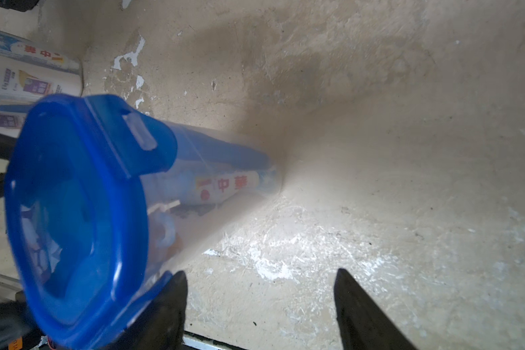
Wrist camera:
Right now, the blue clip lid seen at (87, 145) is 0.080 metres from the gripper tips.
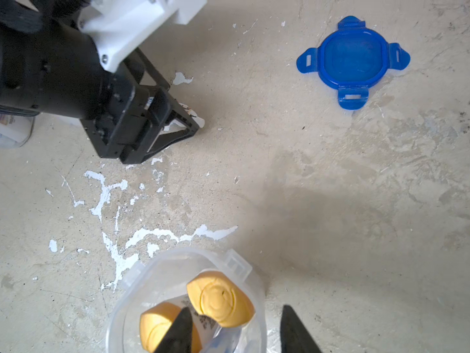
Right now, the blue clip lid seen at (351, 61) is 0.310 metres from the gripper tips.
